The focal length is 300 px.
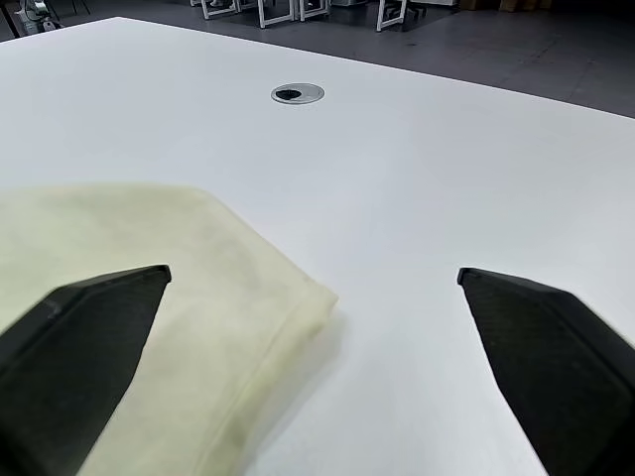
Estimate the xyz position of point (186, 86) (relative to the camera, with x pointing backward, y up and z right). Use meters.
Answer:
(-0.373, 0.209, -0.161)

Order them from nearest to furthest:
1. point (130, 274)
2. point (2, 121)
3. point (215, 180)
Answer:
point (130, 274) < point (215, 180) < point (2, 121)

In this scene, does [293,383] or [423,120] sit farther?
[423,120]

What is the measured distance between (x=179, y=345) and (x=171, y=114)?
28.1cm

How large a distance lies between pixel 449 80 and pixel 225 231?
1.072 feet

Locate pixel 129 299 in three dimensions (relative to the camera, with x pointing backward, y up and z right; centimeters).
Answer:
(-8.0, -1.2, -4.9)

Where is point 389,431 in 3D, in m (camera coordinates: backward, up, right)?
(-0.114, -0.067, 0.028)

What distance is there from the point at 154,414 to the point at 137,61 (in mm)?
520

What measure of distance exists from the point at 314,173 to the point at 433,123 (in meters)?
0.136

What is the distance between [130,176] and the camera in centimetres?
23.7

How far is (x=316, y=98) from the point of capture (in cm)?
33.4

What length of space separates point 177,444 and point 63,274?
0.120m

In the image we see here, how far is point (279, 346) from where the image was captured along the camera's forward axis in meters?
0.134

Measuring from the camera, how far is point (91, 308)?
0.065m

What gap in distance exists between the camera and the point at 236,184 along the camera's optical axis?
0.745 feet

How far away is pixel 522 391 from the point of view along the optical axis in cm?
7.1

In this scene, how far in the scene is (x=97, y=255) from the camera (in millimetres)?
175

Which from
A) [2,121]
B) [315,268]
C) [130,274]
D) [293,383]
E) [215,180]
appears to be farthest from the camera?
[2,121]

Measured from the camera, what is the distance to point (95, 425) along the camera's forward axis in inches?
2.60

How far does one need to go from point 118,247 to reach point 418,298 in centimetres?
17.4

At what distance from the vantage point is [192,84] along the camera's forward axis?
374 mm

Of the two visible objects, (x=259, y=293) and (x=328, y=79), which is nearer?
(x=259, y=293)
